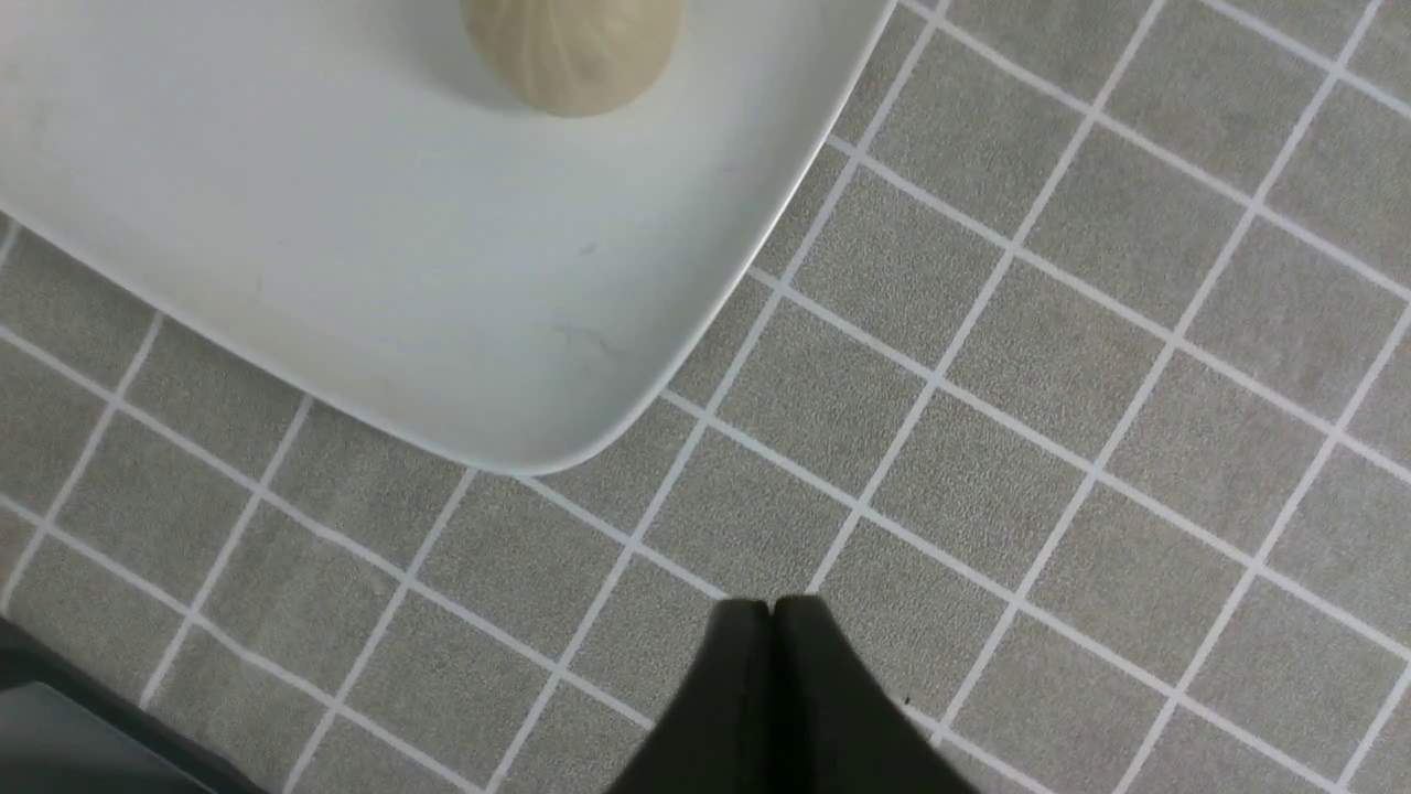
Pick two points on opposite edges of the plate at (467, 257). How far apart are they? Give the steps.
Physical span ≈ 18.9 cm
Edges: (45, 236), (764, 236)
Span in pixels = 764 - 45 = 719 px
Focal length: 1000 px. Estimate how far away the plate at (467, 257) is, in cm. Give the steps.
Depth = focal length * physical span / span in pixels = 1000 * 18.9 / 719 = 26.3 cm
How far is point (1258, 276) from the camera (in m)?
0.270
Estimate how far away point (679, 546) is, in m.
0.277
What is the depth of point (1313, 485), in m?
0.269
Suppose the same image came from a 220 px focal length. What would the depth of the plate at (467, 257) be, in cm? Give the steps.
Depth = focal length * physical span / span in pixels = 220 * 18.9 / 719 = 5.8 cm
